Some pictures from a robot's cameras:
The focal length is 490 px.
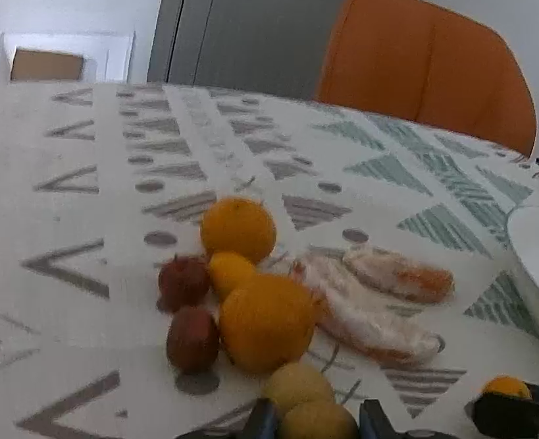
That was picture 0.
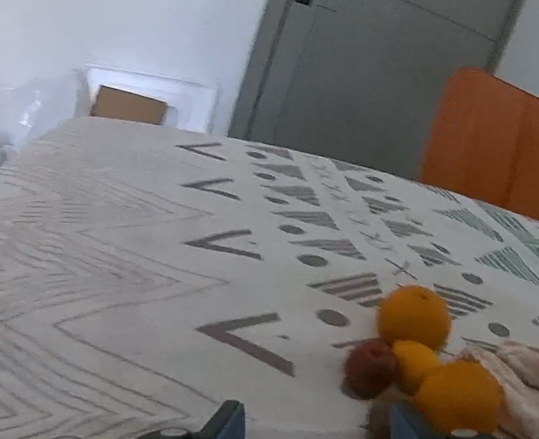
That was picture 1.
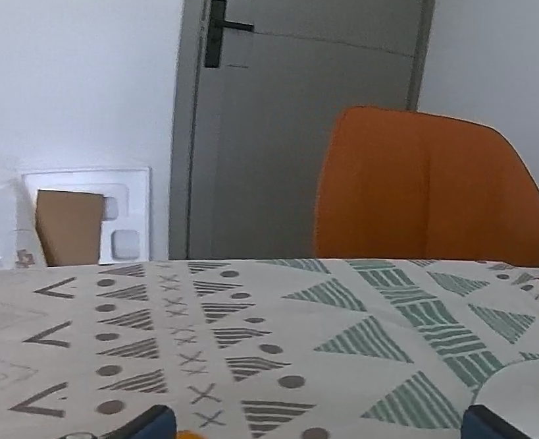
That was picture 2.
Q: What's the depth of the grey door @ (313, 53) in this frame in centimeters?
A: Approximately 167.0 cm.
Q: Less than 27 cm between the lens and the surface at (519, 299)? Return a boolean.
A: False
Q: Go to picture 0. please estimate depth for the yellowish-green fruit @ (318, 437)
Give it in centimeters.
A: Approximately 12.1 cm.
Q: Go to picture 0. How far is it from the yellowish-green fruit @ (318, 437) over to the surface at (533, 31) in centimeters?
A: Approximately 139.9 cm.
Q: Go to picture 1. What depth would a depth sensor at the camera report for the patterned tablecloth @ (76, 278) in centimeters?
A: Approximately 22.8 cm.
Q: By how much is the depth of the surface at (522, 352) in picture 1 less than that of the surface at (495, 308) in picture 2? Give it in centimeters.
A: 22.6 cm.
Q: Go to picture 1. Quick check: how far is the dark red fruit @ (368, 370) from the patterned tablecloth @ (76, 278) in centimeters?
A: Approximately 14.7 cm.
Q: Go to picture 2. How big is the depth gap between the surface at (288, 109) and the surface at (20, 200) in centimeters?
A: Approximately 23.0 cm.
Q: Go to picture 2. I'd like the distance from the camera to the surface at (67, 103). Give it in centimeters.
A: Approximately 154.2 cm.
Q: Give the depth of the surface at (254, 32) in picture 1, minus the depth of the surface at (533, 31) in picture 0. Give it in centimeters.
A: 42.2 cm.
